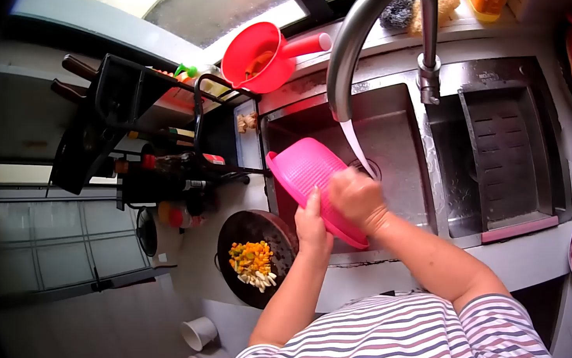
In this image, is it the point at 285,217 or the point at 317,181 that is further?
the point at 285,217

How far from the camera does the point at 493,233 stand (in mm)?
334

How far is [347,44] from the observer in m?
0.164

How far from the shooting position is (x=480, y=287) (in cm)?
21.5

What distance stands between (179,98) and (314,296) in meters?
0.640

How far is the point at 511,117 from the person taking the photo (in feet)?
1.161

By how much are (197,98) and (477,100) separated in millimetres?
608

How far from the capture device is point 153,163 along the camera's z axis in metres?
0.474

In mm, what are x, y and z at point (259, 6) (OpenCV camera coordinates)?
(-363, -1720, 1957)

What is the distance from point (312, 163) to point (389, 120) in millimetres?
325

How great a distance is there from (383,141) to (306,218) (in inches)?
15.01

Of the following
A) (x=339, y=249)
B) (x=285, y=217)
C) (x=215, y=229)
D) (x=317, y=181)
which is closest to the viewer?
(x=317, y=181)

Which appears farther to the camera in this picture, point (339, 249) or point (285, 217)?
point (285, 217)

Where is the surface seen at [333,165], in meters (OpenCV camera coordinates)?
(0.090, -0.026, 0.453)

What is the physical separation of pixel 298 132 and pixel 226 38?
1.755ft

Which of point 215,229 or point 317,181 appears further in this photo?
point 215,229

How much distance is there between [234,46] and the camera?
52.7 centimetres

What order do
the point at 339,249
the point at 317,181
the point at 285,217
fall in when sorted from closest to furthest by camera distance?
the point at 317,181, the point at 339,249, the point at 285,217

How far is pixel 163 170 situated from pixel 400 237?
50.8cm

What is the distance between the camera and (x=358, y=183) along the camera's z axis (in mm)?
383

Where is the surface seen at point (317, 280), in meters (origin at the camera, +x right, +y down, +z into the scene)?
(0.047, 0.170, 0.373)

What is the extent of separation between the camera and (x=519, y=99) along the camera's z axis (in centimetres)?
33.5

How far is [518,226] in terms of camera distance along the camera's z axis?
302 mm
